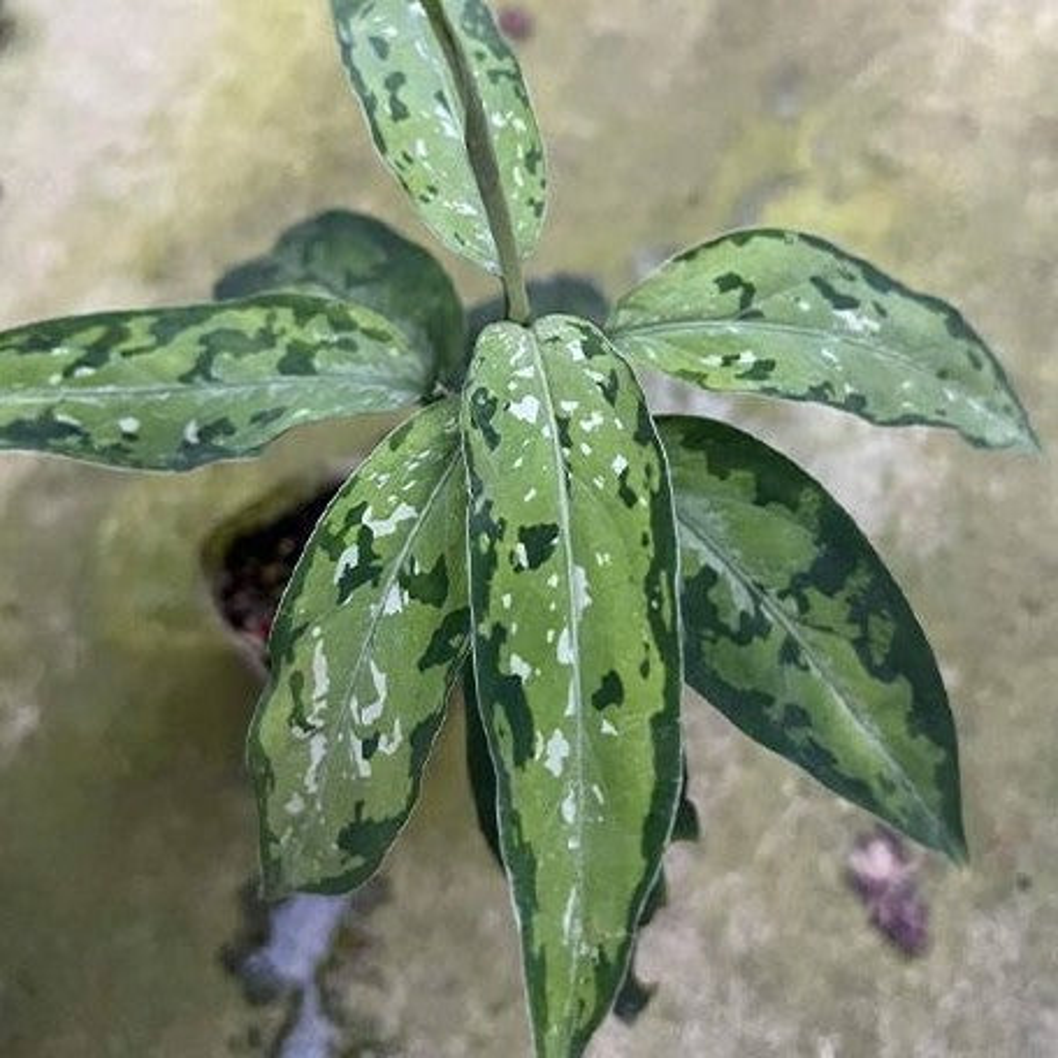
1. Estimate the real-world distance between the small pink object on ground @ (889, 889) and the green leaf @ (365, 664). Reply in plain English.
As the crow flies, the small pink object on ground @ (889, 889) to the green leaf @ (365, 664) is 167 mm.
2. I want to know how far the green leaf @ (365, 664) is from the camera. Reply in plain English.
The distance between the lens and the green leaf @ (365, 664) is 398 mm.
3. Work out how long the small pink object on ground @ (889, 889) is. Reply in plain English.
The length of the small pink object on ground @ (889, 889) is about 30 mm.
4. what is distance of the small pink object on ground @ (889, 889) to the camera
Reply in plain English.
In this image, the depth of the small pink object on ground @ (889, 889) is roughly 505 mm.
